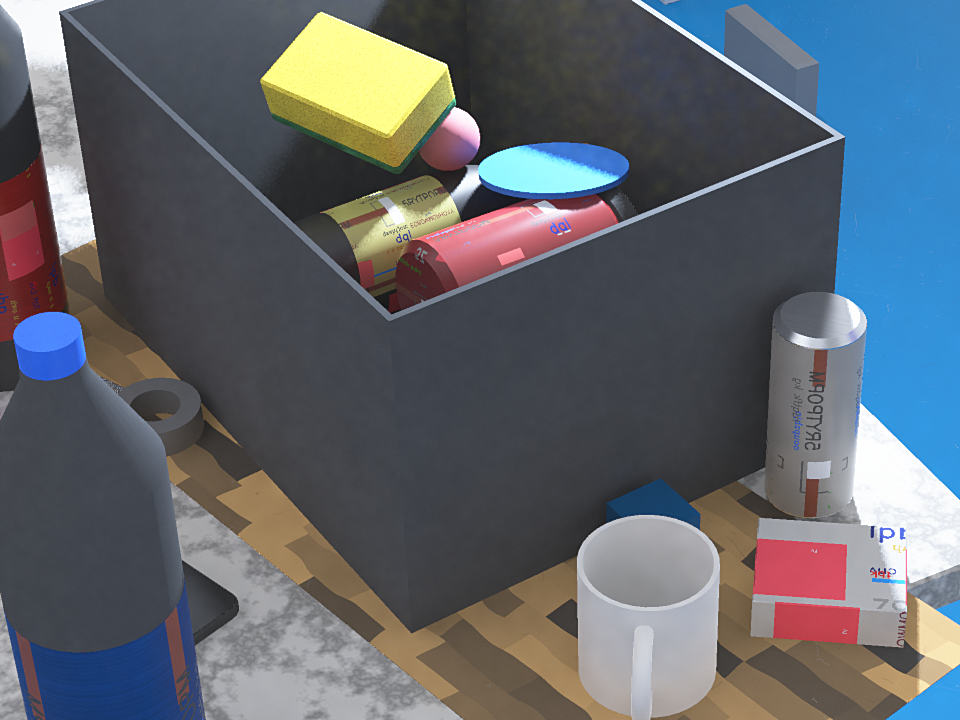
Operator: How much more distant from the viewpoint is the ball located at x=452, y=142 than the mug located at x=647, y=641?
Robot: About 23 centimeters.
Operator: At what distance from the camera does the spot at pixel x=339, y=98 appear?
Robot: About 143 centimeters.
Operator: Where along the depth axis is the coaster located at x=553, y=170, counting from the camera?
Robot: About 144 centimeters.
